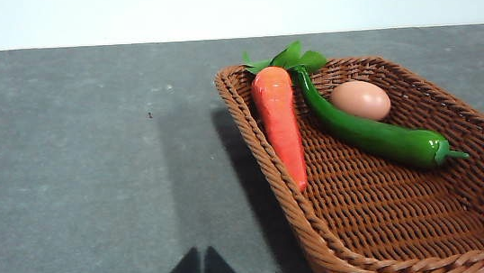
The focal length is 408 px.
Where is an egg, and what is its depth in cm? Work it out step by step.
Pixel: (360, 100)
Endpoints: (333, 89), (390, 108)
Span in pixels = √((390 - 333)² + (108 - 89)²) = 60 px
True span ≈ 5.8 cm
Depth = focal length · true span / span in pixels = 408 · 5.8 / 60 = 39.4 cm
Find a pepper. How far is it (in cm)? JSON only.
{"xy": [372, 133], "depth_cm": 36.4}
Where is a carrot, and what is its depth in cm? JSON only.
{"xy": [281, 120], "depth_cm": 35.9}
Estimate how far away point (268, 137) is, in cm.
35.6
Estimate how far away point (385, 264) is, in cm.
19.2
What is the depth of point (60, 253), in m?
0.294
